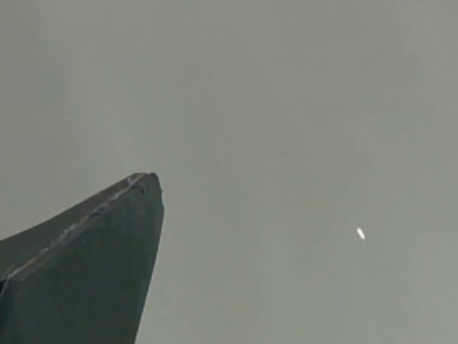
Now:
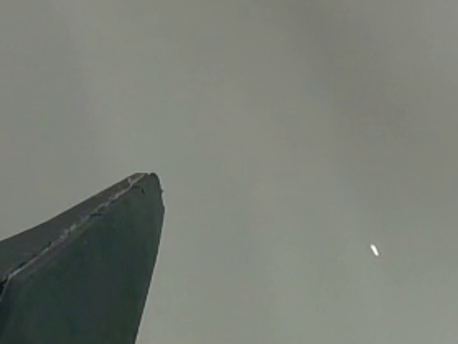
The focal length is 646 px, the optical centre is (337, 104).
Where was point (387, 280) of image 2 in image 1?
[375, 263]
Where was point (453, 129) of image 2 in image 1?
[439, 106]
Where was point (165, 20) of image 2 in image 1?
[136, 0]
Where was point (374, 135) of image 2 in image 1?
[358, 115]
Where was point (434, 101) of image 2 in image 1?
[418, 78]
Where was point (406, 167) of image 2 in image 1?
[391, 146]
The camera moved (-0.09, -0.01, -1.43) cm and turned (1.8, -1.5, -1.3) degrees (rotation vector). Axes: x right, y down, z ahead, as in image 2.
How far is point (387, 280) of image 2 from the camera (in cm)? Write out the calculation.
Match in image 1: (375, 263)
Lens distortion: small
With the camera's turn undone = (375, 263) rotated by (-1.8, 1.5, 1.3) degrees = (388, 286)
Disparity in y = 286 - 280 = 6 px, too small to triangulate
Depth ~ 43.0 cm
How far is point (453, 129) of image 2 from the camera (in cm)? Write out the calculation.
Match in image 1: (439, 106)
Lens distortion: small
With the camera's turn undone = (439, 106) rotated by (-1.8, 1.5, 1.3) degrees = (456, 129)
Disparity in x = 456 - 453 = 3 px, too small to triangulate
Depth ~ 47.4 cm
